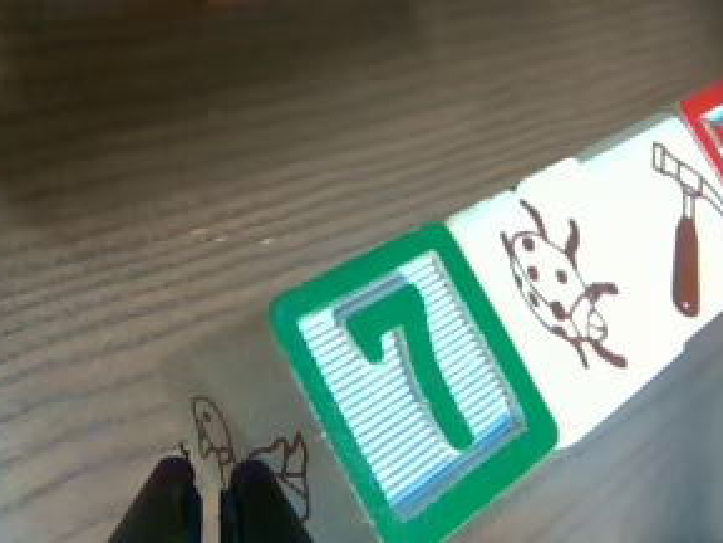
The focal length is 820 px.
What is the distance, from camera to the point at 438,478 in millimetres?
93

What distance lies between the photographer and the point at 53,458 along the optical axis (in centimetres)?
14.5

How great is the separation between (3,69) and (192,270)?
0.186 ft

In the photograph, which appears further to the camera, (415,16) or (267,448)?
(415,16)

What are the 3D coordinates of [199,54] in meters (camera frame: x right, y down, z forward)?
(-0.032, -0.043, 0.156)

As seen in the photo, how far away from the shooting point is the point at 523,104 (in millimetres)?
256

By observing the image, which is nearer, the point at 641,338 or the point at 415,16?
the point at 641,338

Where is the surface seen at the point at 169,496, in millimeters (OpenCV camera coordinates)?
(-19, 22, 81)

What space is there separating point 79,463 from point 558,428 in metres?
0.089

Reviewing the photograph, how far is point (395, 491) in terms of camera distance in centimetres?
8.9

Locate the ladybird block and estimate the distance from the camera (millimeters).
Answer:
[561,285], 115 millimeters

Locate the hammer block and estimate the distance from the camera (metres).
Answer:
(686,224), 0.136 metres

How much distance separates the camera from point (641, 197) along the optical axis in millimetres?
132

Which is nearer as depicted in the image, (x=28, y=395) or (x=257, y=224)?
(x=28, y=395)

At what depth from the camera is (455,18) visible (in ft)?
0.729

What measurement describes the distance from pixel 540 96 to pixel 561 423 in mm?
174

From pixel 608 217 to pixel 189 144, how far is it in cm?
7.8

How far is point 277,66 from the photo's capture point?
17.3 cm

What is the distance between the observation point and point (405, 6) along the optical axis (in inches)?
8.03
